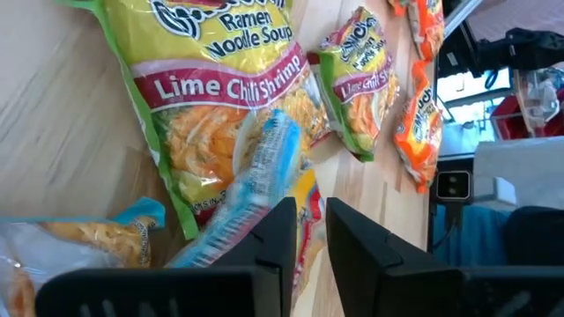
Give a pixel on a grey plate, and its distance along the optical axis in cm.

Grey plate not visible

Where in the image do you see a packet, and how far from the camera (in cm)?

(263, 167), 13.1 cm

